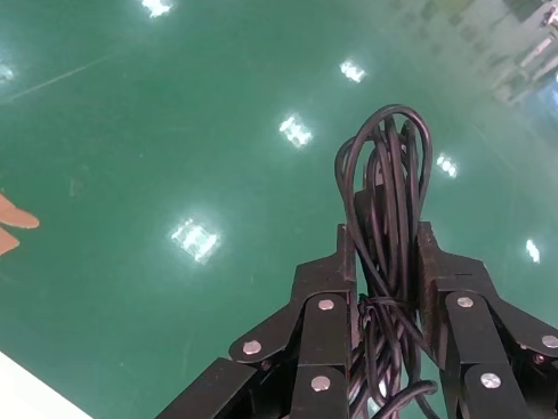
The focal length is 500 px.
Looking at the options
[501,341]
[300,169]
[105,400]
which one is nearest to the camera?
[501,341]

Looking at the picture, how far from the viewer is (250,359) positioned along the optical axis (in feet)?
0.314

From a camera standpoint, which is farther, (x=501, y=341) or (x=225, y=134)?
(x=225, y=134)

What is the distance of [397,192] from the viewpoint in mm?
140

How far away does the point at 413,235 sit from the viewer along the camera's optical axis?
0.139m

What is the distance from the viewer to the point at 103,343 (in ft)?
1.586

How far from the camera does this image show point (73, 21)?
68.4cm

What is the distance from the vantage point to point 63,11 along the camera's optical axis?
2.239 feet

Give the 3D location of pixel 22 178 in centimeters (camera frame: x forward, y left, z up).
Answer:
(52.9, 24.7, 2.9)

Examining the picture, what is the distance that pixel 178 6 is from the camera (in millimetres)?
839

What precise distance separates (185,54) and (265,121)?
152 millimetres

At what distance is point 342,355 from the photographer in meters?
0.092

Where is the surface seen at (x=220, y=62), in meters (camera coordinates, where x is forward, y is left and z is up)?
(0.832, 0.089, 0.235)

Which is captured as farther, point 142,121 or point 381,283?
point 142,121

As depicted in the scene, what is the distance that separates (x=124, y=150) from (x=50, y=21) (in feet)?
0.613

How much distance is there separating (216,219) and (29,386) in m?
0.288

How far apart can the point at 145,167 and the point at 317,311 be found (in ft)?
1.803

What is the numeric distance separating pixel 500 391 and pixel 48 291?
0.475m

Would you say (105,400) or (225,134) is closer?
(105,400)

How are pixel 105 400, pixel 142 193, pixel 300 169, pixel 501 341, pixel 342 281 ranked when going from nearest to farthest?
pixel 501 341 < pixel 342 281 < pixel 105 400 < pixel 142 193 < pixel 300 169

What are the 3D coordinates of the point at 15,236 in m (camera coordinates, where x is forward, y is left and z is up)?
(0.493, 0.237, -0.026)

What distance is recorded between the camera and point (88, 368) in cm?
46.3

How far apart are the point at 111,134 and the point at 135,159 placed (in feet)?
0.127
